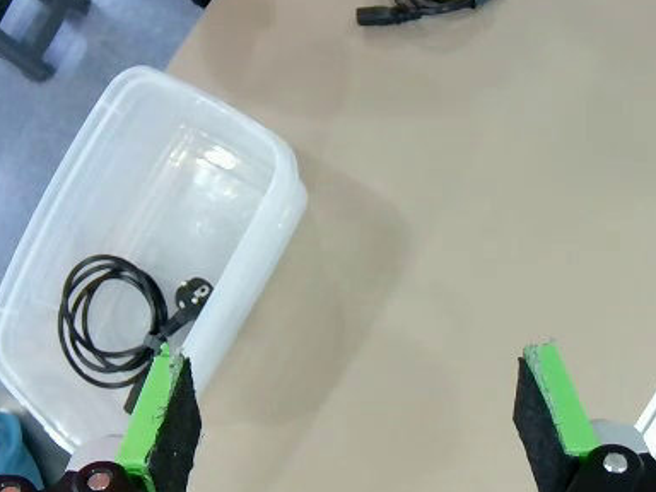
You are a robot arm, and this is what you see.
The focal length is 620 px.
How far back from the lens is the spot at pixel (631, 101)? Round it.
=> ~51cm
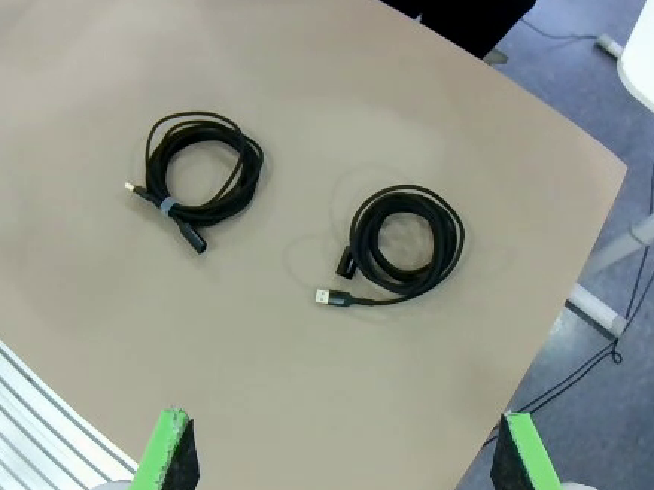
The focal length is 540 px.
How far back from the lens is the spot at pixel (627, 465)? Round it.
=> ~133cm
